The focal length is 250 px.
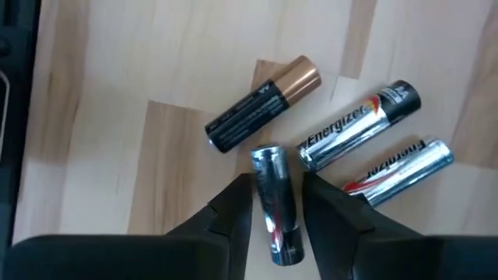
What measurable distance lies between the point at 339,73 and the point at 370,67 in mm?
11

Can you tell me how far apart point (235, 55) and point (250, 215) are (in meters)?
0.06

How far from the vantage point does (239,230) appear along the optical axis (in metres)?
0.07

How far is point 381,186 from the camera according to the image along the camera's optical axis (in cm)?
8.7

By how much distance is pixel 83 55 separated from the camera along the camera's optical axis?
0.311 feet

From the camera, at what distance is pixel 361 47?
0.09 meters

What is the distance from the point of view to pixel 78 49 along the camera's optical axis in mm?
95

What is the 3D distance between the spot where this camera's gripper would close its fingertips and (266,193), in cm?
2.0

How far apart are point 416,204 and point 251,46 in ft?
0.27

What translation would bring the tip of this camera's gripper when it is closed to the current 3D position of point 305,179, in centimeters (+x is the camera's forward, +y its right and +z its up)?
(-1.4, 1.0, 0.5)

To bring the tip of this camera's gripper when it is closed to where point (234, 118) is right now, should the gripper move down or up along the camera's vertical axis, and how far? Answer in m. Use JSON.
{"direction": "up", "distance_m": 0.026}

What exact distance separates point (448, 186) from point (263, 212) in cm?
6.7

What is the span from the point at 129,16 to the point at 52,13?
3.0cm

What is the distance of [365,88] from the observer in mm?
89

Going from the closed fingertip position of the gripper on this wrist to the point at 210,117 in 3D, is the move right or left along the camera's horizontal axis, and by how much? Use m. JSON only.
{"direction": "left", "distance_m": 0.025}

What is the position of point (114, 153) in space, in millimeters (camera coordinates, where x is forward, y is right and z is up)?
(98, -54, -4)

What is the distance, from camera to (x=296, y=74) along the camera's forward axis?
0.08 metres

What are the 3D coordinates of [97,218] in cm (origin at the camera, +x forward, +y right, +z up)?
(10.2, -6.2, -3.1)

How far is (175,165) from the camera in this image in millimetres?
97

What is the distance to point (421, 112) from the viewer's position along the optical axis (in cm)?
8.8

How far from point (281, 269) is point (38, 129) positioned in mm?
111

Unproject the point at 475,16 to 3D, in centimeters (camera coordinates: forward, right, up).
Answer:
(8.3, 7.5, 4.2)
